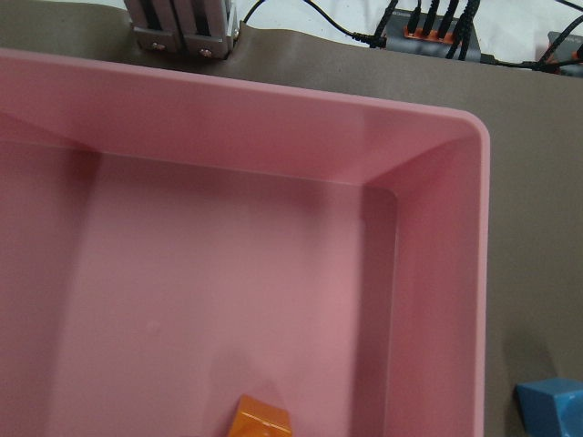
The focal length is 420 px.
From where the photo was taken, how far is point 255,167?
28.7cm

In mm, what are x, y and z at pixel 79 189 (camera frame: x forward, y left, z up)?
(281, 142, 18)

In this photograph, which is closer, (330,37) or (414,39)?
(414,39)

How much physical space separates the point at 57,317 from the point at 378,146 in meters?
0.222

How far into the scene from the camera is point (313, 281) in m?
0.279

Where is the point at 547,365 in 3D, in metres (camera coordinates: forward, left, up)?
(0.281, -0.171, -0.100)

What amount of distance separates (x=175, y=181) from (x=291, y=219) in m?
0.083

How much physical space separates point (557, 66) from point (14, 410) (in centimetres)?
53.1

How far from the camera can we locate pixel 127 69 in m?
0.194

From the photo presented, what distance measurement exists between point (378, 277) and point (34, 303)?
8.69 inches

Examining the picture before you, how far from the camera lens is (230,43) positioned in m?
0.294

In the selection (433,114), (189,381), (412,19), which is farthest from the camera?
(412,19)

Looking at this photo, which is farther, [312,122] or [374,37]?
[374,37]

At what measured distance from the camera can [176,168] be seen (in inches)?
11.40

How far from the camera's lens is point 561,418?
239 millimetres

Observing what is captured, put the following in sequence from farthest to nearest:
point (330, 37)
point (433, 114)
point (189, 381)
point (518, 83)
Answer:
point (330, 37)
point (518, 83)
point (189, 381)
point (433, 114)

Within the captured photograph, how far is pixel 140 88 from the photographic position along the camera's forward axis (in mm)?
205

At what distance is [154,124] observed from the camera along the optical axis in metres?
0.241

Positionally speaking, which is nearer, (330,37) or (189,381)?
(189,381)

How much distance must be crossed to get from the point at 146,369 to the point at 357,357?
5.22 inches

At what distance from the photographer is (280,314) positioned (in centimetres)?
27.3

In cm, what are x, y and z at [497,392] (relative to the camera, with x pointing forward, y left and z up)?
(27.5, -13.4, -11.5)

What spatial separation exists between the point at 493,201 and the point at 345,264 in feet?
0.387
